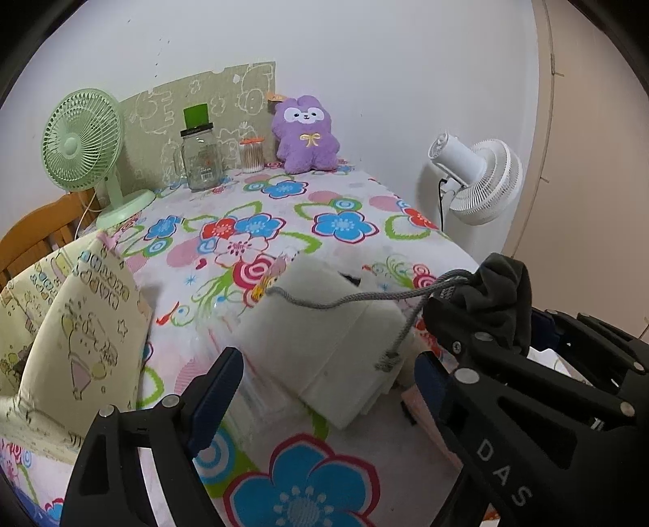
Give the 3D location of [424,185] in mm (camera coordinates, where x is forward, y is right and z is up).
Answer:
(768, 335, 340)

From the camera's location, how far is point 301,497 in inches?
3.84

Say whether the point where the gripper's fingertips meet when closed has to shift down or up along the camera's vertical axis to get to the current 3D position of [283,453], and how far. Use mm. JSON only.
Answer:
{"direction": "down", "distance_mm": 63}

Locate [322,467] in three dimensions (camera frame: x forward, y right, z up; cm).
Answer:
(11.2, -0.2, -10.3)

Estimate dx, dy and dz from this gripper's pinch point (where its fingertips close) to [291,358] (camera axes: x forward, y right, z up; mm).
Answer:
(4, -20, -7)

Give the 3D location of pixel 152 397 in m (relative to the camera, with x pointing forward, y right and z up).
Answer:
(0.137, -0.129, -0.084)

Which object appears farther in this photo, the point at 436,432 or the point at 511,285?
the point at 436,432

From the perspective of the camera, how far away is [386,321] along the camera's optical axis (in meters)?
0.134

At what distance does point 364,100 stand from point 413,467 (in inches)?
29.36

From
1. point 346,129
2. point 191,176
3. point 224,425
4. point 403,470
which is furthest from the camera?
point 346,129

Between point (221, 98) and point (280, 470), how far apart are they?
0.693 meters

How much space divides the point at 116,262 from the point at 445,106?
2.943 feet

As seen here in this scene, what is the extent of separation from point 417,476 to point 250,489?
9.4 centimetres

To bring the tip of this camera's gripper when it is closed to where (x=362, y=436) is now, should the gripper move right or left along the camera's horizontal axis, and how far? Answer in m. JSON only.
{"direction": "right", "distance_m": 0.021}

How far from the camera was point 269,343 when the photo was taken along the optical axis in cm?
13.9

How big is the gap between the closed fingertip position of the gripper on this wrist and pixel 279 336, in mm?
28

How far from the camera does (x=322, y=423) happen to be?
0.436 feet

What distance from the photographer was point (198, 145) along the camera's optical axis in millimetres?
398

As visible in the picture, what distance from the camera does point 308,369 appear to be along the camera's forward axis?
0.433ft

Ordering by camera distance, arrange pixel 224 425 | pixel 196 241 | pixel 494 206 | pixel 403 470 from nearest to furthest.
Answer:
1. pixel 403 470
2. pixel 224 425
3. pixel 196 241
4. pixel 494 206

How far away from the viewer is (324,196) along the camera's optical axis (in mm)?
386

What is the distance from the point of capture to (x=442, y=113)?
0.602 metres

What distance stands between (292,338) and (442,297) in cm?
8.3

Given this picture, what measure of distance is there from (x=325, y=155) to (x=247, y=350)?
46.6 cm

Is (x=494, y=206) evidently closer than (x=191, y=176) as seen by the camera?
No

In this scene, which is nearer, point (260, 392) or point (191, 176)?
point (260, 392)

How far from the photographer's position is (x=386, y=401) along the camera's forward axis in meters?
0.142
